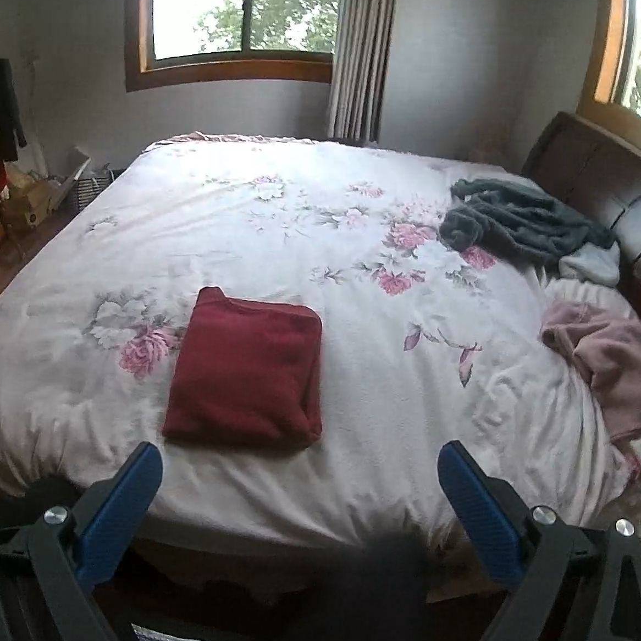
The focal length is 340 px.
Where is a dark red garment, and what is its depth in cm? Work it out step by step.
Location: (247, 372)
Edge pixels: (175, 362), (319, 385)
Size in the image = √((319 - 175)² + (385 - 362)²) = 146 px
True size ≈ 24.5 cm
Distance from the camera = focal length · true size / size in the image = 340 · 24.5 / 146 = 57.1 cm
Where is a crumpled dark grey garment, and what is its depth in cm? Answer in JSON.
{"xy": [525, 224], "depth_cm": 84.6}
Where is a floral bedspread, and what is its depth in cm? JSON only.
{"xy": [354, 333], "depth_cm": 65.3}
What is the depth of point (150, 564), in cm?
54.2
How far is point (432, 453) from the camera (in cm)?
49.6
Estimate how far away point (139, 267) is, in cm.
75.1
